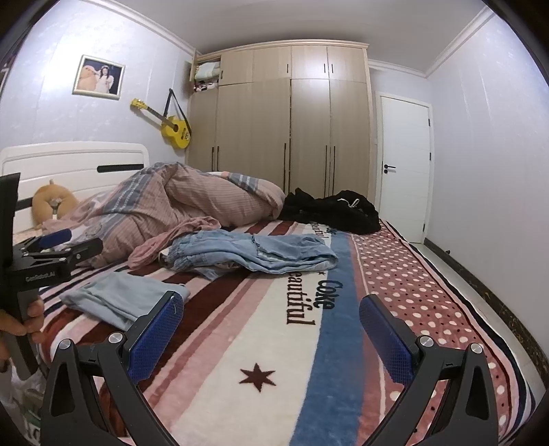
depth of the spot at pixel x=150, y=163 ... 182.3 cm.
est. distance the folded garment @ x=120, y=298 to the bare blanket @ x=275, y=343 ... 35.3 cm.
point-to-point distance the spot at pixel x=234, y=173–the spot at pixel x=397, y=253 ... 90.3 cm.
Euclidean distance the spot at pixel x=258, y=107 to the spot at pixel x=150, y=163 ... 128.4 cm.
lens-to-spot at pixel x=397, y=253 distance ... 72.7 cm.
